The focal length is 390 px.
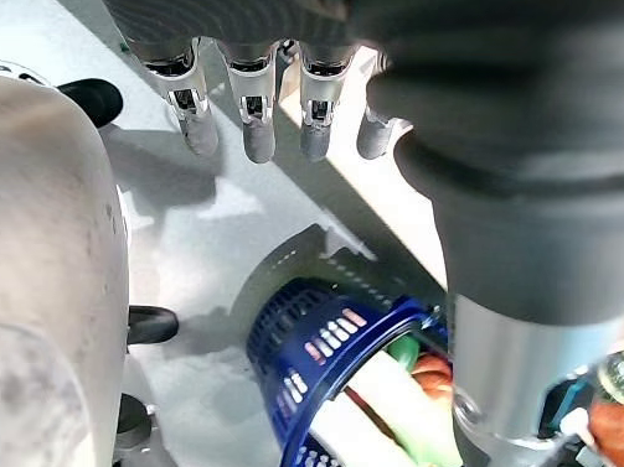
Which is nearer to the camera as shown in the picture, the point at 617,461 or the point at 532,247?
the point at 532,247

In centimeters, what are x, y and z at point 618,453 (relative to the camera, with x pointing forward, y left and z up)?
(61.8, -47.2, -34.2)

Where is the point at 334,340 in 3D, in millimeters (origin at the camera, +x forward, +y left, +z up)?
(557, -32, -154)

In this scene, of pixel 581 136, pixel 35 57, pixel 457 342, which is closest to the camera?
pixel 581 136

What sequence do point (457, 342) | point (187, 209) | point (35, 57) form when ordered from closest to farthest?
point (457, 342) < point (35, 57) < point (187, 209)

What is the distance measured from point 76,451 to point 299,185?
683mm

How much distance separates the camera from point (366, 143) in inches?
7.08

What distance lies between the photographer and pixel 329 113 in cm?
16.8

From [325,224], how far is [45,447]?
73.7 cm

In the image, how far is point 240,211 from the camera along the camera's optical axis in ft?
2.390

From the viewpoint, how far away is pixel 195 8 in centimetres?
7.6

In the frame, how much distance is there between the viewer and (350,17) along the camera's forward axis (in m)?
0.064

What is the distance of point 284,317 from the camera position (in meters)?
0.673

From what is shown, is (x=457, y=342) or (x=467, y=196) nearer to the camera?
(x=467, y=196)

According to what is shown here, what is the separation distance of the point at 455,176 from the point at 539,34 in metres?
0.023

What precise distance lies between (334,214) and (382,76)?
74.9cm

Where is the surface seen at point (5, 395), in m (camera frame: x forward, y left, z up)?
(0.082, 0.068, -0.036)

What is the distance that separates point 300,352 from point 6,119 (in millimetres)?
519

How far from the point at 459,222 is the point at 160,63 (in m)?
0.098

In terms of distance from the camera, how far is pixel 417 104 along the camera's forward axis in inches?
2.51

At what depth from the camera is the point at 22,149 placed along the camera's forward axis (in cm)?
13.1

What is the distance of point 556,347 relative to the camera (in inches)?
3.01

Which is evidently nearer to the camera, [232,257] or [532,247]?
[532,247]
